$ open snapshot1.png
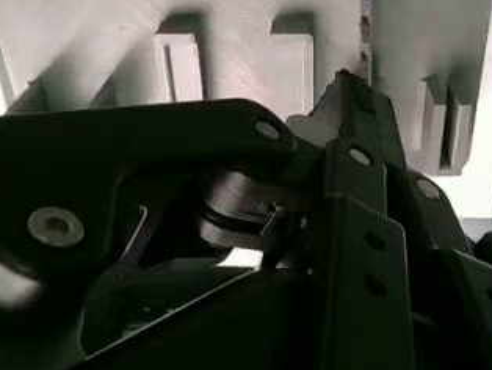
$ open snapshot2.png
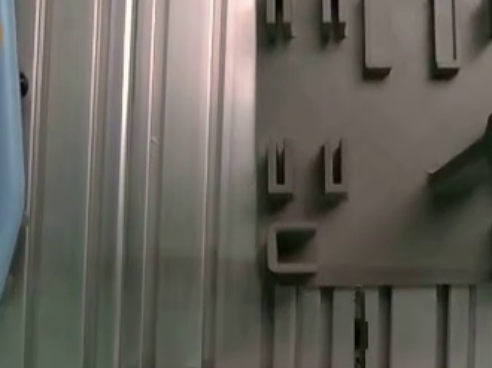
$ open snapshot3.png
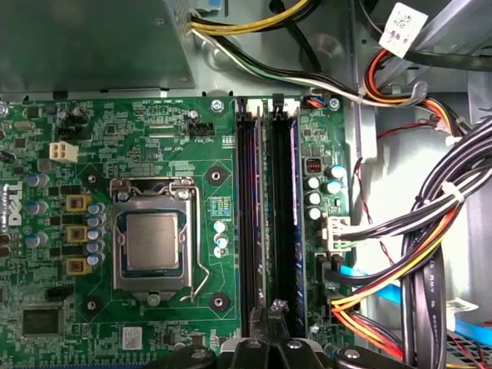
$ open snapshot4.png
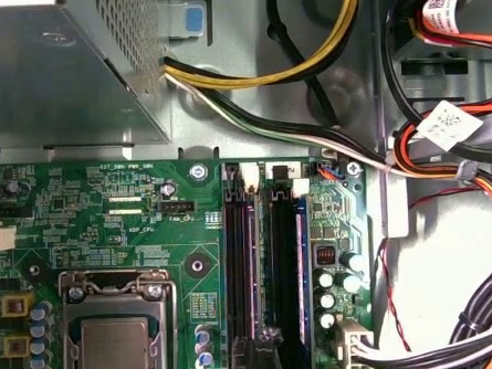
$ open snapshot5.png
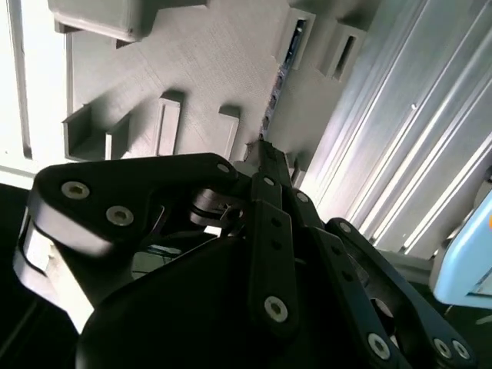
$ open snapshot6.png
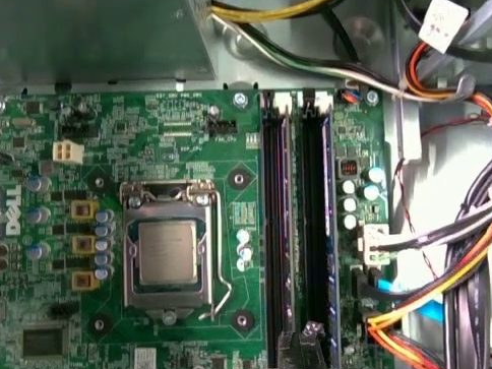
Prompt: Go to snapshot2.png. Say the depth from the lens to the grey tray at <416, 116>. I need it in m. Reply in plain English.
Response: The grey tray at <416, 116> appears at a camera distance of 0.396 metres.

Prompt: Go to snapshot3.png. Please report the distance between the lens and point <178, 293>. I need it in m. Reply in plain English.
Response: As far as I can tell, point <178, 293> is 0.193 metres from the camera.

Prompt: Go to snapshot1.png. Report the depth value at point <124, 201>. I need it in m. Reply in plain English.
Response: Point <124, 201> lies at roughly 0.094 metres from the camera.

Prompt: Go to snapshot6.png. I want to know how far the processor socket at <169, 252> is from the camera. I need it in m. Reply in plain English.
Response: The estimated depth of the processor socket at <169, 252> from the camera is 0.211 metres.

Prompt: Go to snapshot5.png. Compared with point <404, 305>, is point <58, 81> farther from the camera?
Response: Yep

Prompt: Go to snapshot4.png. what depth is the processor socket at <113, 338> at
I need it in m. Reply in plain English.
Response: The processor socket at <113, 338> lies at roughly 0.193 metres from the camera.

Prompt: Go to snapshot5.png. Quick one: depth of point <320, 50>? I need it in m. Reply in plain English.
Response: Point <320, 50> is at a depth of 0.223 metres.

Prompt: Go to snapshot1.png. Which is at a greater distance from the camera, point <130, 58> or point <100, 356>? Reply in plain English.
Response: For point <130, 58> versus point <100, 356>, the deeper object is point <130, 58>.

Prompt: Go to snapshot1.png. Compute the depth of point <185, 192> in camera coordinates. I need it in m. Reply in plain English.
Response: The photo places point <185, 192> at a depth of 0.110 metres.

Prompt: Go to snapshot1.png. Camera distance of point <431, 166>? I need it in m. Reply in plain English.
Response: The z-distance from the camera to point <431, 166> is 0.261 metres.

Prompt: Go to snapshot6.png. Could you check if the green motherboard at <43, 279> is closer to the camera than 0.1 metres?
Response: Nope

